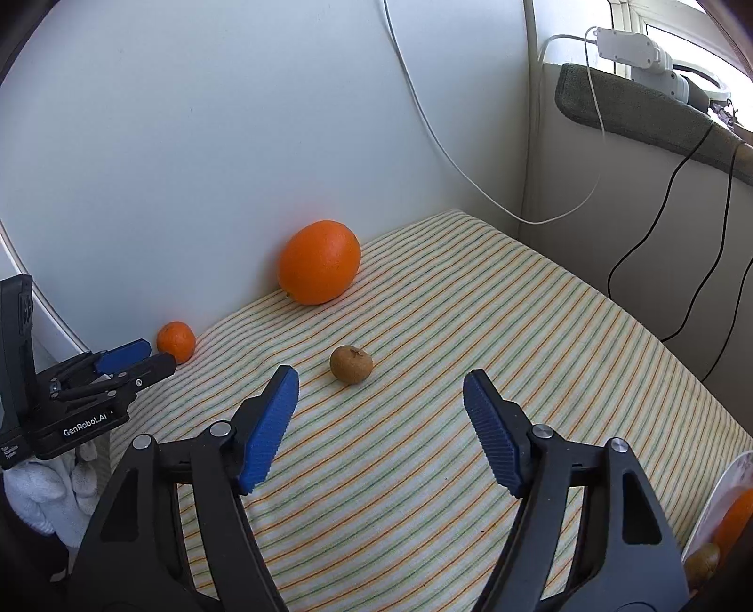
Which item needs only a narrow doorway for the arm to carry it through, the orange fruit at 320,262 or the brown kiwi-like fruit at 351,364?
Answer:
the brown kiwi-like fruit
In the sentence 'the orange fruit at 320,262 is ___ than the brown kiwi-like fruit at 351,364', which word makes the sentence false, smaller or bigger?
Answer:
smaller
